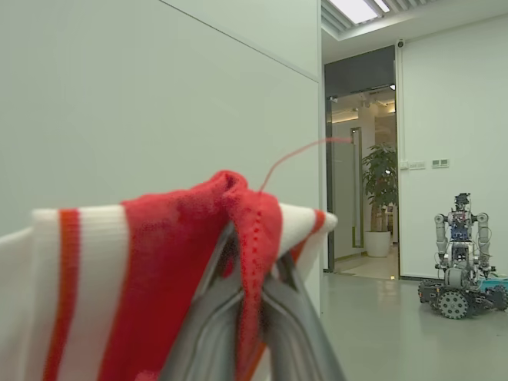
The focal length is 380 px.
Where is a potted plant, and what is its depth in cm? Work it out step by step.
Position in the image: (379, 187)
Opposite edges: (379, 144), (382, 256)
Size in the image = √((382 - 379)² + (256 - 144)²) = 112 px
True size ≈ 124.4 cm
Depth = focal length × true size / size in the image = 380 × 124.4 / 112 = 422.1 cm
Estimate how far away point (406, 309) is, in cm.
266.4
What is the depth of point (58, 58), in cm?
49.2
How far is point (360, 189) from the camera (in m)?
4.362
